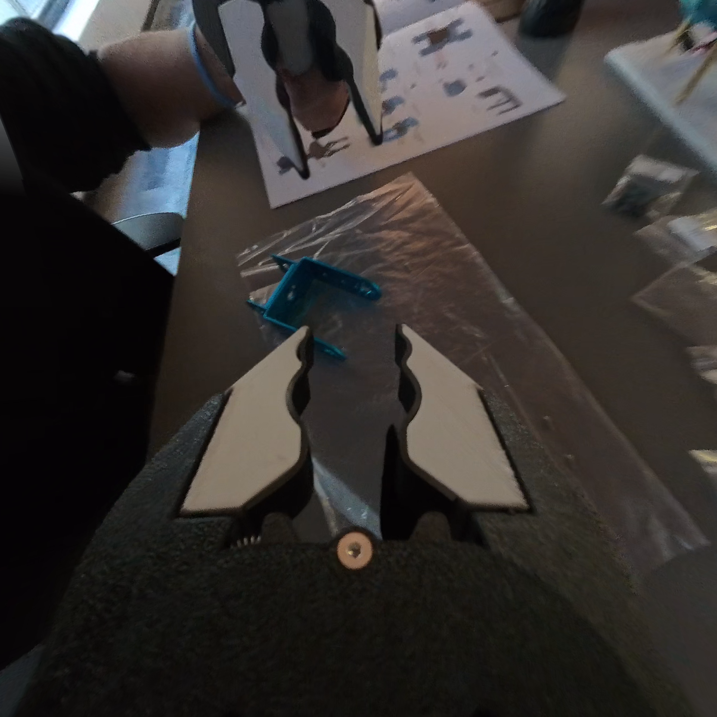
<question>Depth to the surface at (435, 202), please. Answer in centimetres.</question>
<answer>25.7 centimetres</answer>
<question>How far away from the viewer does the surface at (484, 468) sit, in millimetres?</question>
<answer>70 millimetres</answer>
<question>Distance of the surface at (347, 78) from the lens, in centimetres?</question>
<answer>16.5 centimetres</answer>
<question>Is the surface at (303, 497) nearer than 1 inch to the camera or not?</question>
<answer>no</answer>
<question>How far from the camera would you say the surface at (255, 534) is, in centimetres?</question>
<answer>6.6 centimetres</answer>
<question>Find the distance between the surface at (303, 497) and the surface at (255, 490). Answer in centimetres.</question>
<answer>1.4 centimetres</answer>
